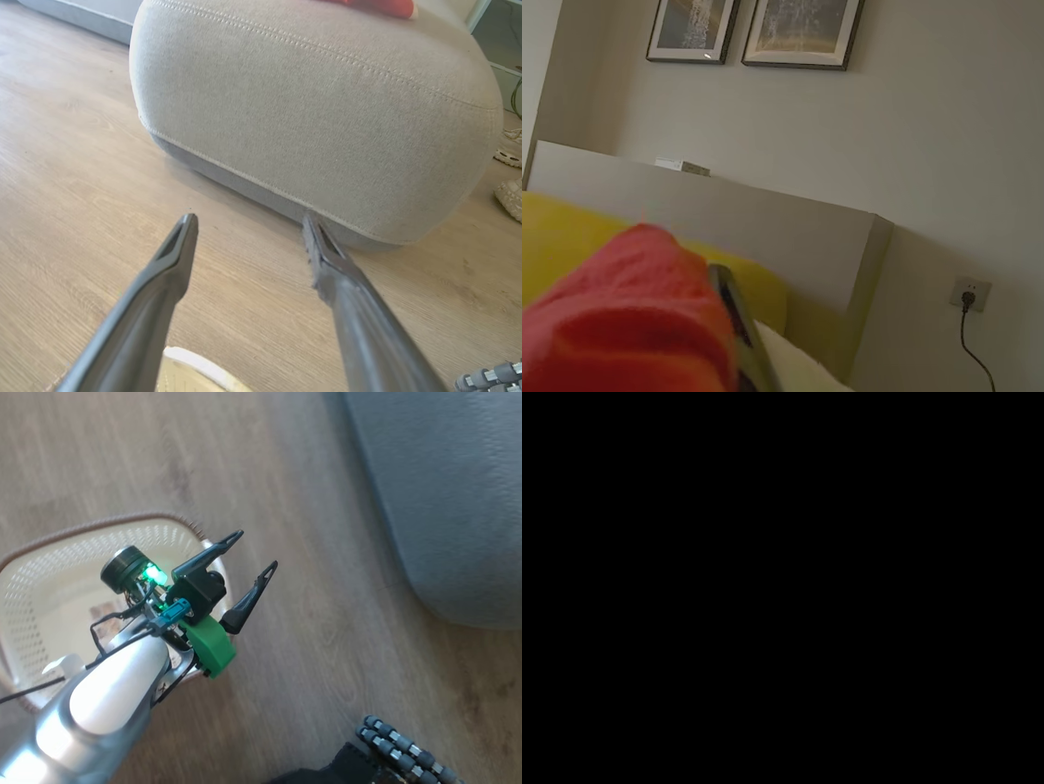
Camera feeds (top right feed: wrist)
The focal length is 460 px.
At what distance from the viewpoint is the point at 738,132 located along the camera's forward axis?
5.551 ft

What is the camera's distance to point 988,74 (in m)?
1.390

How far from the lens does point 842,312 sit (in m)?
1.144

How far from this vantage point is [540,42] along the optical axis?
71.96 inches

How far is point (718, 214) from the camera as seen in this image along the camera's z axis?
52.10 inches

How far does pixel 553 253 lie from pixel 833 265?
2.516 feet

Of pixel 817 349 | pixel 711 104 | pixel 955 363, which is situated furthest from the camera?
pixel 711 104

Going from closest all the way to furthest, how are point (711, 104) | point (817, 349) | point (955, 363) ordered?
point (817, 349) → point (955, 363) → point (711, 104)

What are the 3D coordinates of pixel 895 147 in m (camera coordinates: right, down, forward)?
(0.333, -0.147, 1.469)

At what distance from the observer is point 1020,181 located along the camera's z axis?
4.373 ft

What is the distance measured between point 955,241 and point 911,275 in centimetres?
15.3

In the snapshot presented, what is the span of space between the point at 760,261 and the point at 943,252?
1.710 ft

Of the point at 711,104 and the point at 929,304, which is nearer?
the point at 929,304

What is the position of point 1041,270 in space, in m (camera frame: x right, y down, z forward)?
(0.651, 0.193, 1.288)

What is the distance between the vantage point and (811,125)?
5.197 feet

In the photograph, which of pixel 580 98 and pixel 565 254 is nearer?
pixel 565 254

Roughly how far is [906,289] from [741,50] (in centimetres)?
100.9

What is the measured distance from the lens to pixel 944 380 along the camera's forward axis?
1.326 m

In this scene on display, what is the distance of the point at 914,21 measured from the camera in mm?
1487

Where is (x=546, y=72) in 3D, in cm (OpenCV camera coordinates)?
(-98.4, -52.1, 179.5)

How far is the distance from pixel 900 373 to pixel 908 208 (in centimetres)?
47.3

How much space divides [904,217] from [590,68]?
4.887 feet

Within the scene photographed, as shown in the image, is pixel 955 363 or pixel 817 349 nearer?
pixel 817 349
